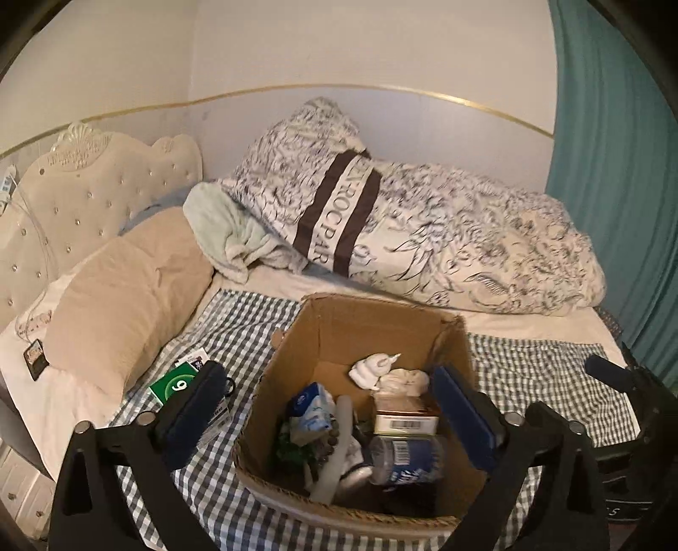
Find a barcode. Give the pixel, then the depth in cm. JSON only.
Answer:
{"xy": [406, 423], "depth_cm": 26.8}

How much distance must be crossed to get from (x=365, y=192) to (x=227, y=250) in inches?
13.80

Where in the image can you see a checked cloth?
(551,381)

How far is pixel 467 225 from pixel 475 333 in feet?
0.857

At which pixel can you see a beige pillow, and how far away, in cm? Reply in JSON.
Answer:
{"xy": [126, 296], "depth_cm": 39.9}

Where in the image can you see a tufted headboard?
(85, 190)

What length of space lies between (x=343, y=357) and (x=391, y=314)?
12.6 centimetres

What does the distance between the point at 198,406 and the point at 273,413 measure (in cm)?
21.4

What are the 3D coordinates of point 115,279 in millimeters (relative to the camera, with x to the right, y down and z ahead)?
(-448, -24, 416)

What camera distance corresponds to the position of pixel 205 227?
0.598 meters

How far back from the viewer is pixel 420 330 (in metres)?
0.362

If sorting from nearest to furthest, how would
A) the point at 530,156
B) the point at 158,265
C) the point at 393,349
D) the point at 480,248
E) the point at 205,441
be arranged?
the point at 205,441 < the point at 393,349 < the point at 158,265 < the point at 480,248 < the point at 530,156

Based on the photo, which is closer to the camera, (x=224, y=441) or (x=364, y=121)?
(x=224, y=441)

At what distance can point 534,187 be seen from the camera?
37.07 inches

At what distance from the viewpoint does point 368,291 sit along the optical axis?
0.638m

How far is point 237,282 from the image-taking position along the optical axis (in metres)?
0.644

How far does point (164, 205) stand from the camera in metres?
0.948

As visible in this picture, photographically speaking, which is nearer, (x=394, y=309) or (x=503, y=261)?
(x=394, y=309)

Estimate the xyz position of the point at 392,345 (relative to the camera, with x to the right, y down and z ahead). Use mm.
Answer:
(99, 85, 392)

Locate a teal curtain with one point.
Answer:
(614, 169)

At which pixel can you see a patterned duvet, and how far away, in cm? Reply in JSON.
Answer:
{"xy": [445, 237], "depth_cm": 54.7}

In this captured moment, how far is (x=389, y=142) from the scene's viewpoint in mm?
1070

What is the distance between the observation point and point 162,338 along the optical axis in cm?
40.2
